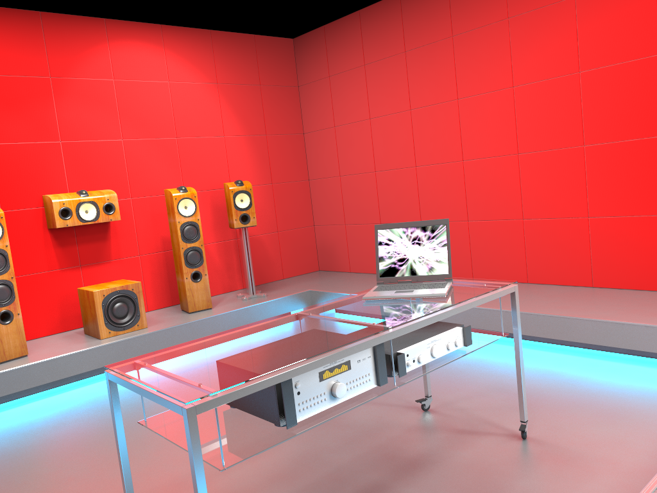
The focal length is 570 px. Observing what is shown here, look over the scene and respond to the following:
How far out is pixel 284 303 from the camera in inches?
197

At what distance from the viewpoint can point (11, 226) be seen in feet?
14.0

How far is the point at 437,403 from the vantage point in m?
2.94

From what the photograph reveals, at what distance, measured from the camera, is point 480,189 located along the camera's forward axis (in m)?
4.61

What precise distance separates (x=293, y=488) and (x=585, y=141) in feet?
10.0

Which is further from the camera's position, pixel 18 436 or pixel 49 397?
pixel 49 397

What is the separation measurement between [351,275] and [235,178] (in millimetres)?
1503

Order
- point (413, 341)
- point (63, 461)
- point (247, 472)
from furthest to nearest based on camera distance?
1. point (63, 461)
2. point (247, 472)
3. point (413, 341)

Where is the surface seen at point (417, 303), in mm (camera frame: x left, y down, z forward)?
(-342, 221, 2188)

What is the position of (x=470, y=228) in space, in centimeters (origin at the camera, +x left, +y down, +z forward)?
(-118, -15, 474)

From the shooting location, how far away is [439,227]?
2.51 meters

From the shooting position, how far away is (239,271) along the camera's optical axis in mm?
5614

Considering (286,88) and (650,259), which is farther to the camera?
(286,88)

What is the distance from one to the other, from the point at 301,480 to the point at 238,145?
3.89 m

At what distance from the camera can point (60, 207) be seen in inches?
169

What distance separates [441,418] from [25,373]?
2634 mm

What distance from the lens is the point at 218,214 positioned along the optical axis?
5.45m

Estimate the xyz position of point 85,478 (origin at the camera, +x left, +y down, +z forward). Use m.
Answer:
(1.09, 1.04, 2.55)

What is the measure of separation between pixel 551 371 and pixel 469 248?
1.71 meters

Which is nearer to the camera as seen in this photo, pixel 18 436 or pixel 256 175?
pixel 18 436

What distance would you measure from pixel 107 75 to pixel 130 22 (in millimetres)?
526

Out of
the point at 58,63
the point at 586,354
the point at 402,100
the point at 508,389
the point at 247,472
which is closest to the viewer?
the point at 247,472

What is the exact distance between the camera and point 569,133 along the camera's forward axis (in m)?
4.01
